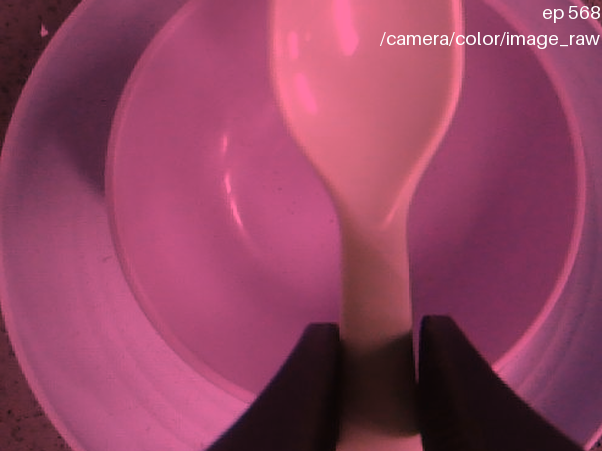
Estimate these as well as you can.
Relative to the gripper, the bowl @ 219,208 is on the left.
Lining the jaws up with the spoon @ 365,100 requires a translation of zero centimetres to the left and five centimetres up.
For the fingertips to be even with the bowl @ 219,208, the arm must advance ten centimetres.
